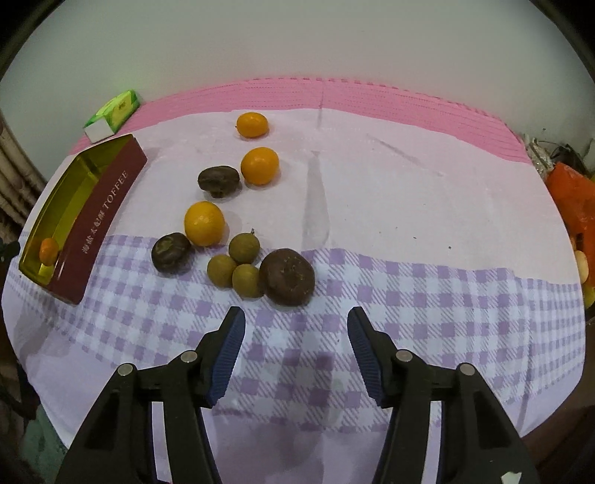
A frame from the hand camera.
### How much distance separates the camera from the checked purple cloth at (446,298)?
The checked purple cloth at (446,298) sits about 0.165 metres away.

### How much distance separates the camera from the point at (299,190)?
The point at (299,190) sits about 0.221 metres away.

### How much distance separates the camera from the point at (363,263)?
The point at (363,263) sits about 0.180 metres away.

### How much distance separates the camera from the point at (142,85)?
The point at (142,85) sits about 0.351 metres away.

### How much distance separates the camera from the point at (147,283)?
The point at (147,283) sits about 0.180 metres away.

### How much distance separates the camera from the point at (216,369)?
The point at (216,369) sits about 0.073 metres away.

